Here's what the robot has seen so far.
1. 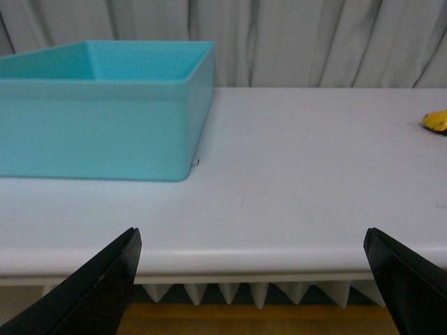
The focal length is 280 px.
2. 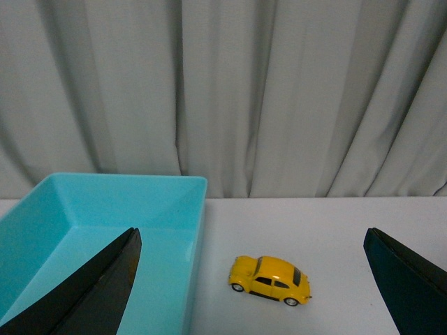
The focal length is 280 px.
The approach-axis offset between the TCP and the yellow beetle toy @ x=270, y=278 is 153mm.
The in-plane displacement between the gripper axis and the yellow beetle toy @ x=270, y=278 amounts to 49mm right and 217mm down.
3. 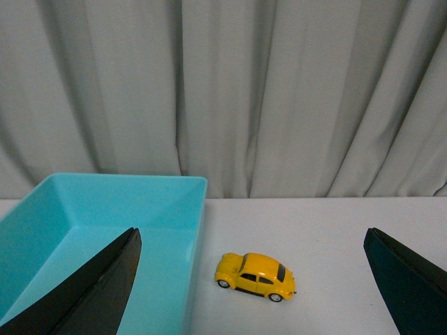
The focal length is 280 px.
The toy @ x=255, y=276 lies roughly 272mm from the fingertips.
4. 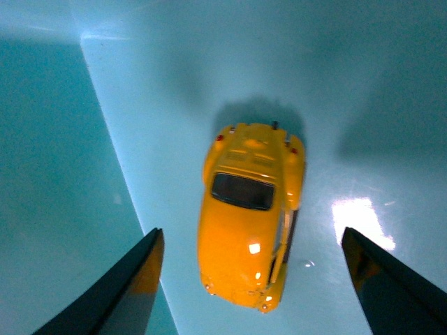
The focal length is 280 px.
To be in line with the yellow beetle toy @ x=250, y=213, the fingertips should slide 2mm right.
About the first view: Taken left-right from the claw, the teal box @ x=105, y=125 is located 128mm left.
